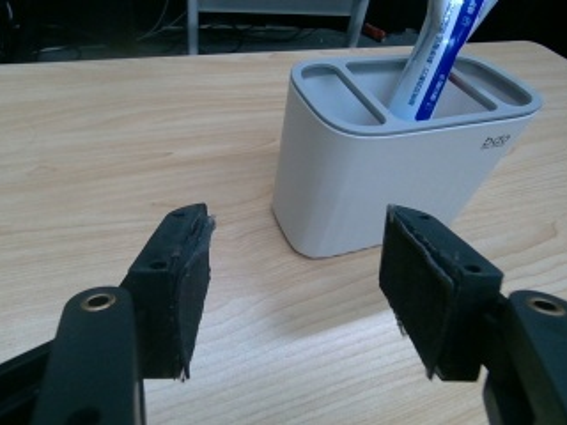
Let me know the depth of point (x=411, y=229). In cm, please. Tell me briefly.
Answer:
In this image, the depth of point (x=411, y=229) is roughly 9.1 cm.
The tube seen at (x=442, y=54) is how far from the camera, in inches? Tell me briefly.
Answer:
Relative to the camera, the tube seen at (x=442, y=54) sits at a depth of 8.8 in.
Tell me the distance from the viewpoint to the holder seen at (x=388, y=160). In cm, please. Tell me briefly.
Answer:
The holder seen at (x=388, y=160) sits 21.2 cm from the camera.
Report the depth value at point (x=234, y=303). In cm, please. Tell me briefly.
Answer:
Seen from the camera, point (x=234, y=303) lies at a depth of 24.3 cm.
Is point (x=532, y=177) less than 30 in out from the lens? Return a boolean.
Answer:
true
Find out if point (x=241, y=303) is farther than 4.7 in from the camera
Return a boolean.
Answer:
true
